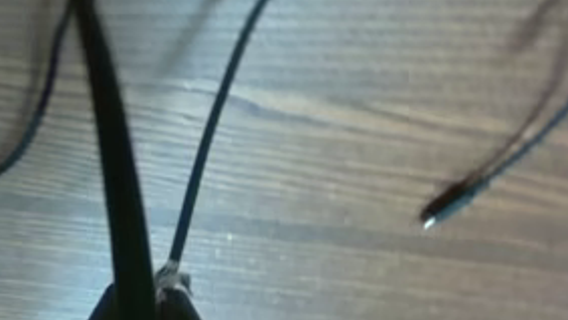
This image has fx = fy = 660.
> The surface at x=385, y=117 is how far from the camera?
I'd say 0.360 m.
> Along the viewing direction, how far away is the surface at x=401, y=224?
Roughly 0.385 m from the viewpoint.
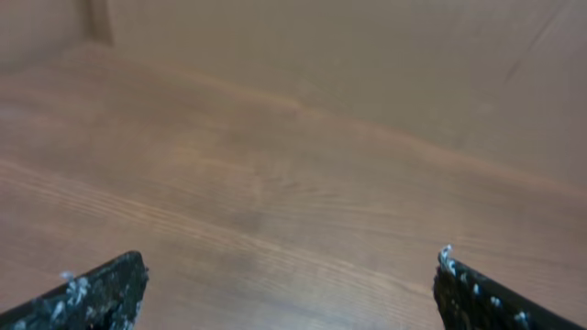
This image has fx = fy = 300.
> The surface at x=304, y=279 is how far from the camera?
I'd say 0.355 m.
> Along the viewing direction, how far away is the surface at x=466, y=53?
Roughly 0.551 m from the viewpoint.
